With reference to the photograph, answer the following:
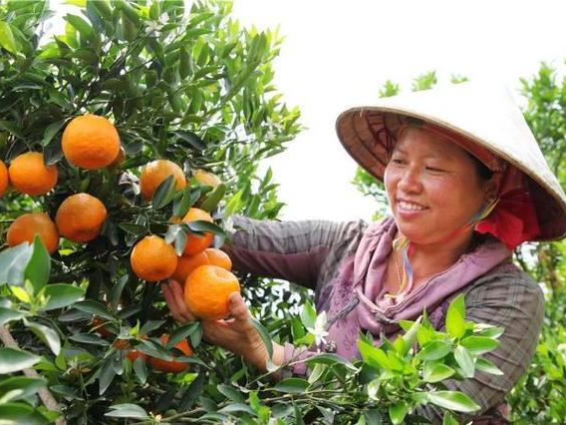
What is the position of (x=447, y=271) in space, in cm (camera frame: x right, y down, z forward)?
(33, 12, 153)

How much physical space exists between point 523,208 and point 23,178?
106cm

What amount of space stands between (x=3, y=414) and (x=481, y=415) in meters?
1.06

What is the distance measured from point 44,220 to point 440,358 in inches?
22.9

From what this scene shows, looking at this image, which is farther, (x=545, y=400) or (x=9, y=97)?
(x=545, y=400)

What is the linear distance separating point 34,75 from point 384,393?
623 mm

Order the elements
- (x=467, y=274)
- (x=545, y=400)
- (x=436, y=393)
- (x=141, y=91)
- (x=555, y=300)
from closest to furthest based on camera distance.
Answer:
(x=436, y=393) < (x=141, y=91) < (x=467, y=274) < (x=545, y=400) < (x=555, y=300)

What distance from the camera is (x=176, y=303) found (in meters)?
1.16

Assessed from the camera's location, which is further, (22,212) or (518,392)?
(518,392)

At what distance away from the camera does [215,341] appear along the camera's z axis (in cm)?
127

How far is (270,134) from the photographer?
1.54 metres

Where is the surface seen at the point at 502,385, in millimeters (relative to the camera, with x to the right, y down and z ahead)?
(399, 314, 1398)

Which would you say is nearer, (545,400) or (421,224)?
(421,224)

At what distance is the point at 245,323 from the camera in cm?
121

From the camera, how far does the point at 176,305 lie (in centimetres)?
116

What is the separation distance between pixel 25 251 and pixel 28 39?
43 cm

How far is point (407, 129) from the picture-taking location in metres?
1.56

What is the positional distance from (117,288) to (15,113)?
282 millimetres

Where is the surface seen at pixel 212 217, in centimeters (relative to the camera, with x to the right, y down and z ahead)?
(-11, 1, 120)

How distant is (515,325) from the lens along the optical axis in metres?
1.46

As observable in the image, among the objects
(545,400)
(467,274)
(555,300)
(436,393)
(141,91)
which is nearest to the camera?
(436,393)

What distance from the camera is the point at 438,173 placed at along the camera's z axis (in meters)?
1.50

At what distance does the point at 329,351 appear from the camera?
4.77 ft
